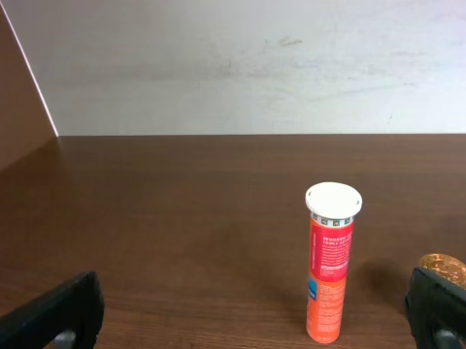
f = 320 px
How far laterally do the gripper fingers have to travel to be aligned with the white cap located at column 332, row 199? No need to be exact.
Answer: Right 5 cm
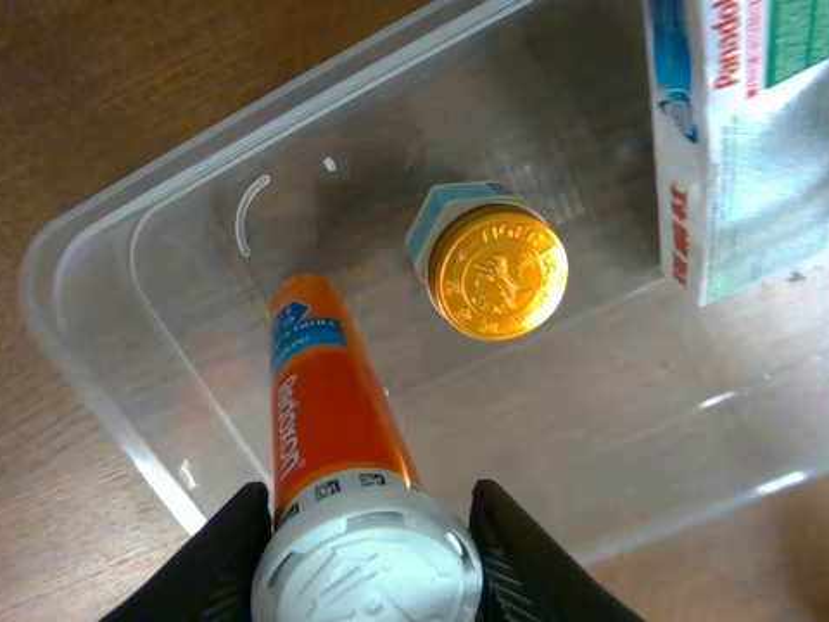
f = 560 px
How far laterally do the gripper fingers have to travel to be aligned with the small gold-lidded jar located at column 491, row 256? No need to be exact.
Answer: Right 3 cm
